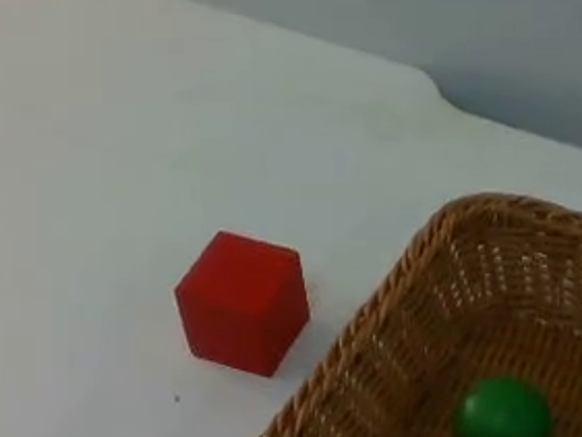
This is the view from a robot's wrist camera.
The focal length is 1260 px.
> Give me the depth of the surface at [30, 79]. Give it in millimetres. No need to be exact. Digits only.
877
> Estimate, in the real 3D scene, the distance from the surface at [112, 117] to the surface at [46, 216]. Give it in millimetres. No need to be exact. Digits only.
100
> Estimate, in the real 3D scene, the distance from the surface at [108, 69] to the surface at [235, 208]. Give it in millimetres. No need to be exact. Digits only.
180
